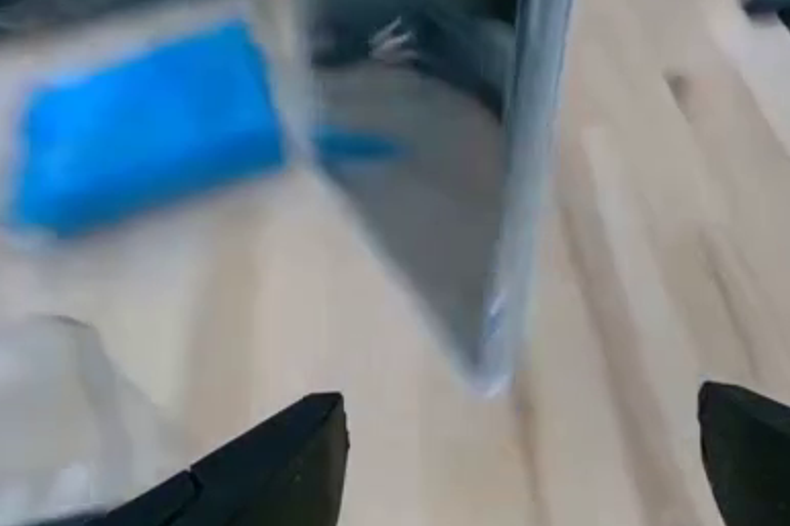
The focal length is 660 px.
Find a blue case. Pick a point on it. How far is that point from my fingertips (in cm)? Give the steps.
Where the fingertips would meet: at (517, 402), depth ≈ 11.0 cm
Blue case: at (148, 129), depth ≈ 49.0 cm
Ahead = object depth - fingertip depth = 49.0 - 11.0 = 38.0 cm
Right of the fingertips ≈ -23.9 cm
Down from the fingertips ≈ -13.6 cm
Straight-line distance = √(ahead² + right² + down²) = √(38.0² + (-23.9)² + (-13.6)²) = 46.9 cm
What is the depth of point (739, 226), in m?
0.397
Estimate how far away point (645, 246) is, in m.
0.399
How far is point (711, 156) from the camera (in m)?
0.433
